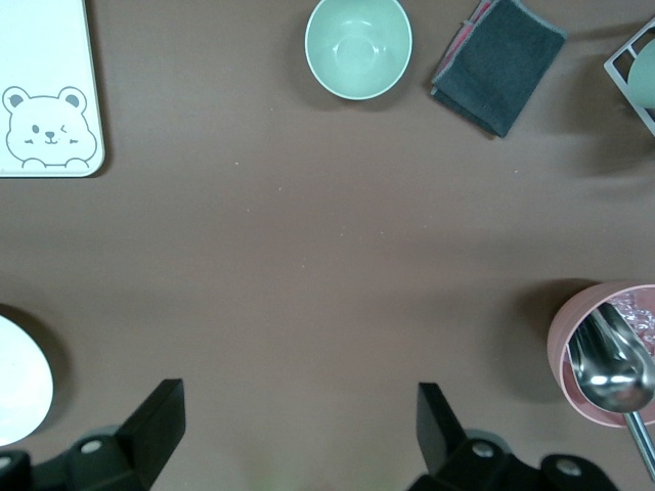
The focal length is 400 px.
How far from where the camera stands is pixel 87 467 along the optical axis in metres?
0.098

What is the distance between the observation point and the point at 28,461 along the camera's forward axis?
0.361 ft

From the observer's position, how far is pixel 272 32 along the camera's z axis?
486mm

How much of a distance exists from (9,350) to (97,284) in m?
0.166

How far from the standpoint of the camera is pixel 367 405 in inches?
24.01

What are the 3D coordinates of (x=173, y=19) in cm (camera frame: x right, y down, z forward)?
(-19.2, -27.9, 48.1)

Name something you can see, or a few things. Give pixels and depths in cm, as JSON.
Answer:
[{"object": "metal spoon", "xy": [611, 370], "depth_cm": 51.3}]

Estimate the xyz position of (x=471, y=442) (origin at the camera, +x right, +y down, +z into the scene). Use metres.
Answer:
(0.039, 0.054, 0.109)

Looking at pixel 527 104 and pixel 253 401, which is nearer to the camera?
pixel 527 104

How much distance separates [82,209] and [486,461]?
23.08 inches

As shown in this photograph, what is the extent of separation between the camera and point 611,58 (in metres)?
0.492

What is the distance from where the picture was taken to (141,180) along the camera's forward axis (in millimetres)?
527

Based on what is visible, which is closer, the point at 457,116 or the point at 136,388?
the point at 457,116

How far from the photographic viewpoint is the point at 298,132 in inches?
20.24

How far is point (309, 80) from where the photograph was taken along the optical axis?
0.499 m

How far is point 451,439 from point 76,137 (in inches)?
22.58

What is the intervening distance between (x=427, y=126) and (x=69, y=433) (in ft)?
2.332

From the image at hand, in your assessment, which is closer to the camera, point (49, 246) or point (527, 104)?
point (527, 104)
